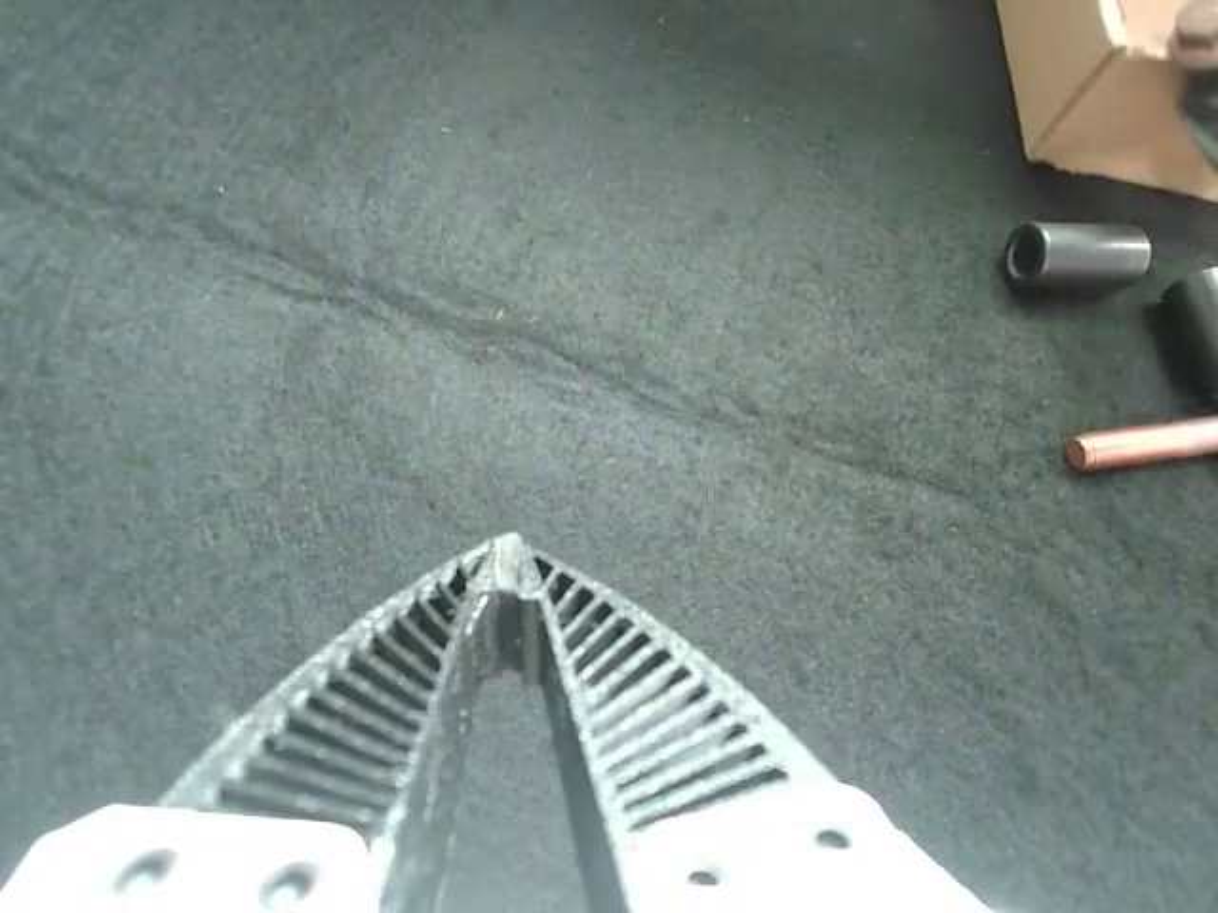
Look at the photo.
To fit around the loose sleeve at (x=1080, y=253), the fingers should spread 1.8 cm.
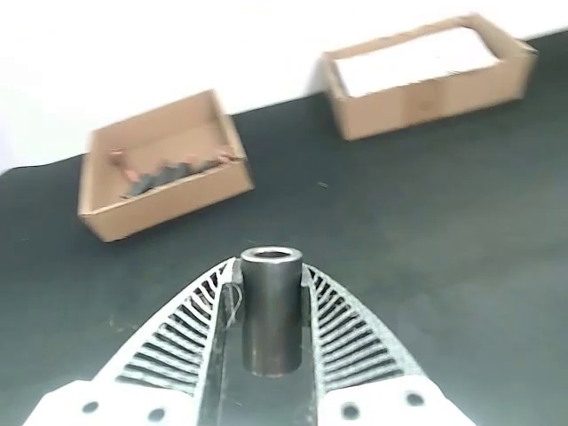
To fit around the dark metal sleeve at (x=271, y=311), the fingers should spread 1.8 cm.
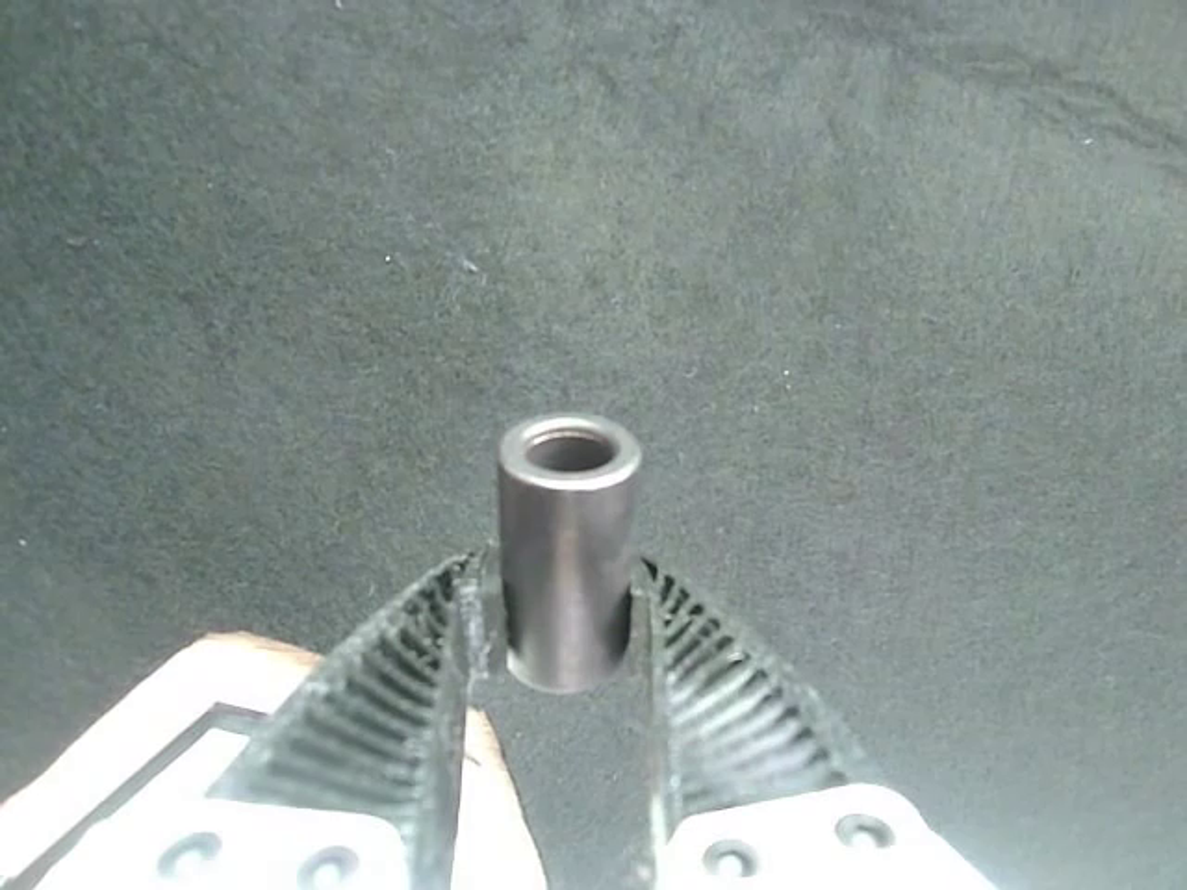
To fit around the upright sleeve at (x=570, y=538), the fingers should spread 1.9 cm.
